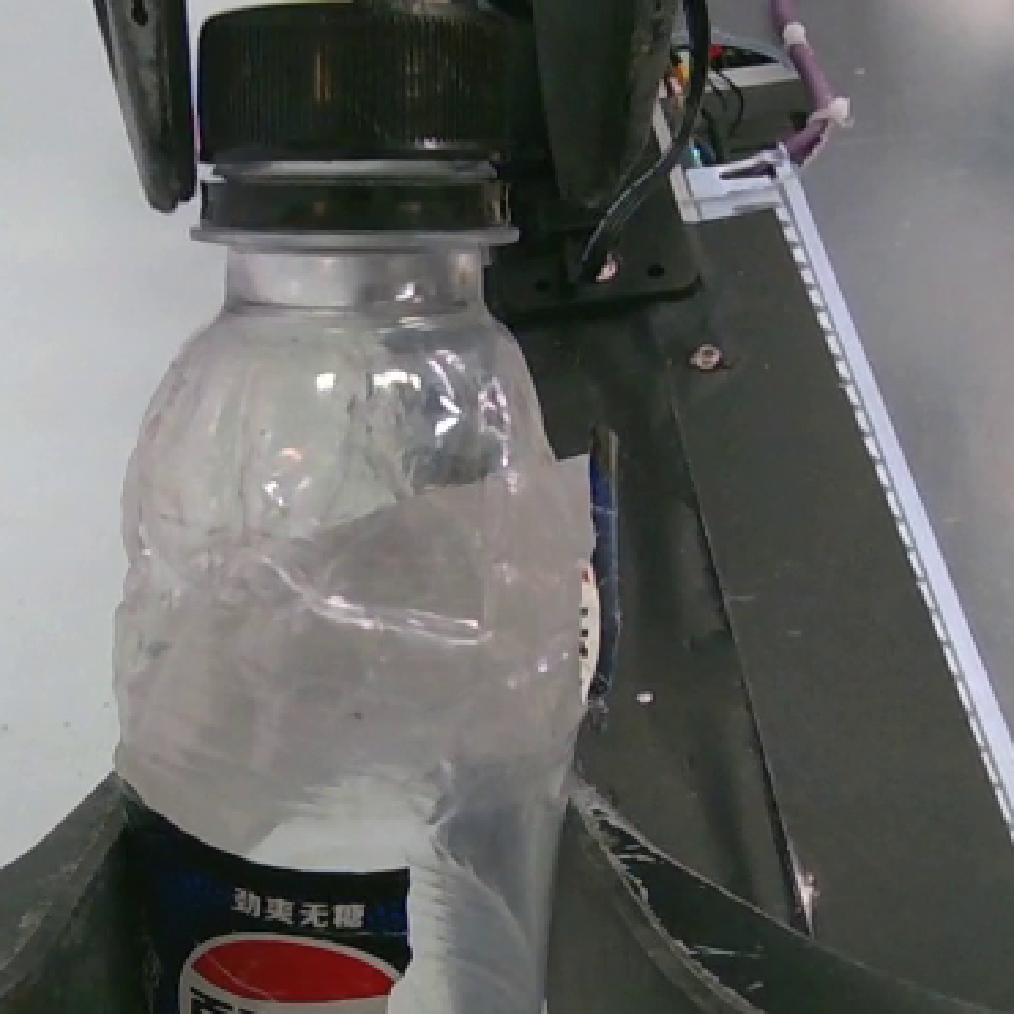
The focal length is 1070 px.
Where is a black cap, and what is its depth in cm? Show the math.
Position in the image: (348, 80)
Opposite edges: (200, 83), (506, 79)
Size in pixels = √((506 - 200)² + (83 - 79)²) = 306 px
Physical size ≈ 2.8 cm
Distance from the camera = focal length · physical size / size in pixels = 1070 · 2.8 / 306 = 9.8 cm
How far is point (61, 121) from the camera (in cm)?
48.1
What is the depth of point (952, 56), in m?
0.430
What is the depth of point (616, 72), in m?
0.104
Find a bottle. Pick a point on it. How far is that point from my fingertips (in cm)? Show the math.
Where the fingertips would meet: pixel (354, 791), depth ≈ 14.9 cm
Bottle: pixel (348, 668), depth ≈ 10.1 cm
Ahead = object depth - fingertip depth = 10.1 - 14.9 = -4.8 cm
Right of the fingertips ≈ 0.0 cm
Down from the fingertips ≈ -1.7 cm
Straight-line distance = √(ahead² + right² + down²) = √((-4.8)² + 0.0² + (-1.7)²) = 5.1 cm
